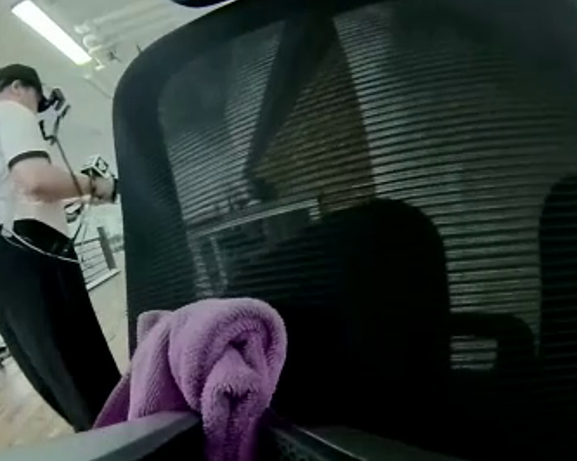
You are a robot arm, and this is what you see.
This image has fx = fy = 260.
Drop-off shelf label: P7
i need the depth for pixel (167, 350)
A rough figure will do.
91 mm.
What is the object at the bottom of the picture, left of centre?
It is a bunched-up purple cloth that looks like a towel.
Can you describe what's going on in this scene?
A gripper holds a bunched-up purple cloth close to the black mesh back of a chair. On the left, a person in a white top and dark trousers stands holding some equipment, with a bright ceiling light above them.
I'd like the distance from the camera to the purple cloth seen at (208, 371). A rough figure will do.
85 mm.
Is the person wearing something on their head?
Yes, they are wearing a dark cap.
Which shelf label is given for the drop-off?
Shelf P7
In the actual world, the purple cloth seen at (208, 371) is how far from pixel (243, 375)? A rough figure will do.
14 mm.
